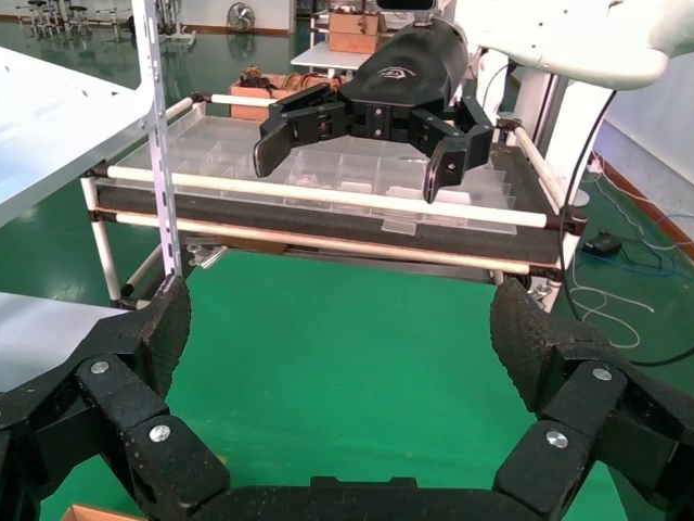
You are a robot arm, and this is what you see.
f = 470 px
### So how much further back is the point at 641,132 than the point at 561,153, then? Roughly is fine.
Roughly 148 cm farther from the camera.

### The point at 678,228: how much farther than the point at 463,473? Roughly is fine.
Estimated 228 cm.

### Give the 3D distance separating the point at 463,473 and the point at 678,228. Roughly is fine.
I'd say 292 cm.

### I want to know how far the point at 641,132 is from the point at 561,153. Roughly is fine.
It comes to 194 cm.

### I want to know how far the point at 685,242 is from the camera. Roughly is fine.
Roughly 272 cm.

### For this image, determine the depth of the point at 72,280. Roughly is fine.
Estimated at 205 cm.

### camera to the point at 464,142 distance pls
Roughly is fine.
I'd say 33 cm.

